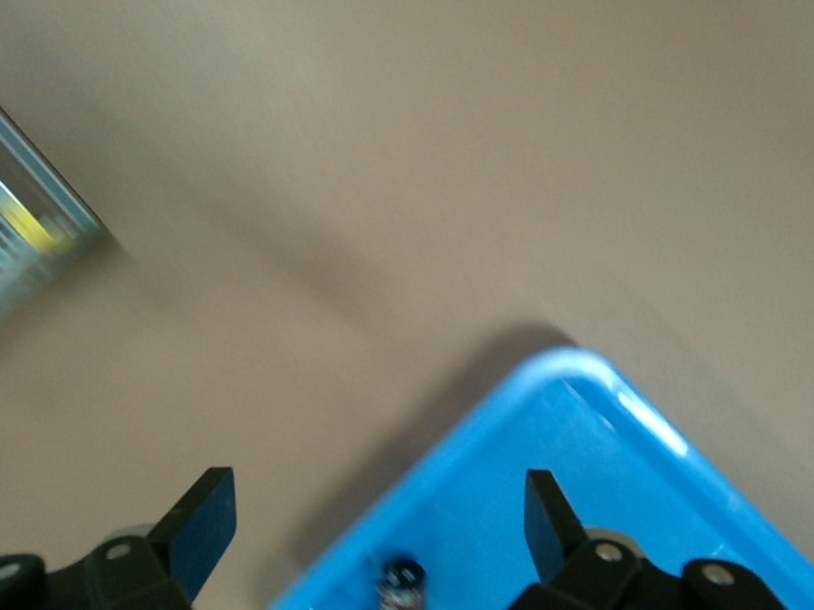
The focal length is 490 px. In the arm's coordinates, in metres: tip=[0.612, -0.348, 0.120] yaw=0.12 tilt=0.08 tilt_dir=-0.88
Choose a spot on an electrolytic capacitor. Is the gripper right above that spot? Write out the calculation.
Electrolytic capacitor: pixel (400, 585)
Spot straight below the gripper: (384, 385)
Offset right in the image ≈ 0.006 m
Offset up in the image ≈ -0.115 m
Image right, in the arm's axes = (cos(yaw), sin(yaw)) = (cos(0.12), sin(0.12)) = (0.993, 0.120)
Image up, in the arm's axes = (-sin(yaw), cos(yaw)) = (-0.120, 0.993)
Move = offset right * image right + offset up * image up = 0.006 * (0.993, 0.120) + (-0.115) * (-0.120, 0.993) = (0.020, -0.113) m
Goal = tip + move = (0.612, -0.348) + (0.020, -0.113) = (0.632, -0.461) m
Distance to move = sqrt(0.020^2 + (-0.113)^2) = 0.115 m
Lined up (within 0.02 m)? 0.115 >= 0.02, so no
